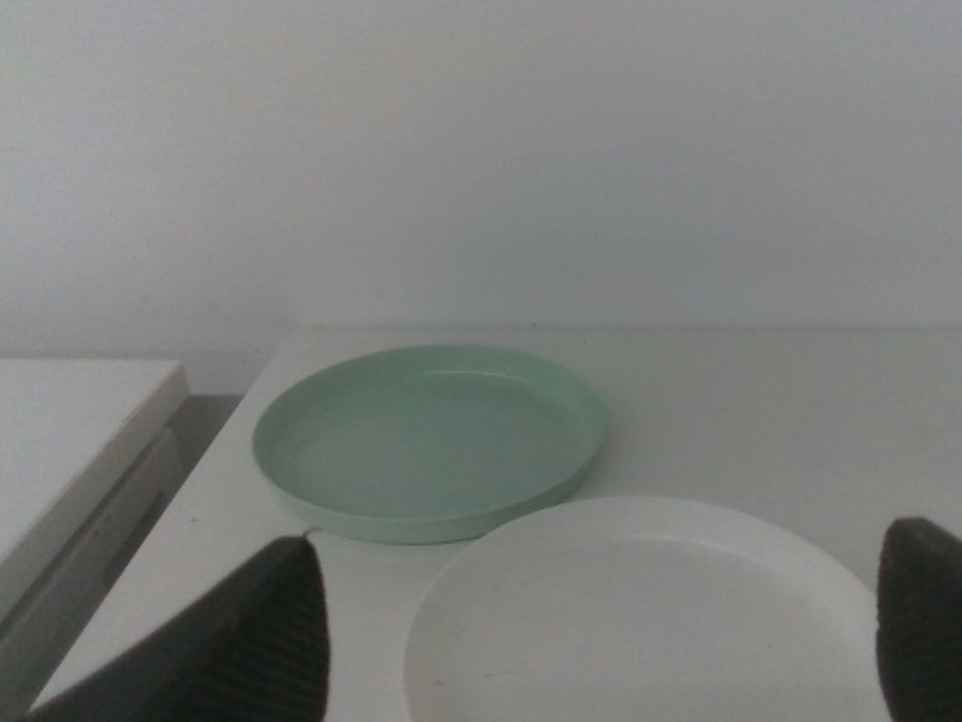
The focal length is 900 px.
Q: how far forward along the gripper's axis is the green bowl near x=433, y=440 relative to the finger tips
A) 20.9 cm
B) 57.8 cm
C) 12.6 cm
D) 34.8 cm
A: D
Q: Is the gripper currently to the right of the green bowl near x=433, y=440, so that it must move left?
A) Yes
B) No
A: A
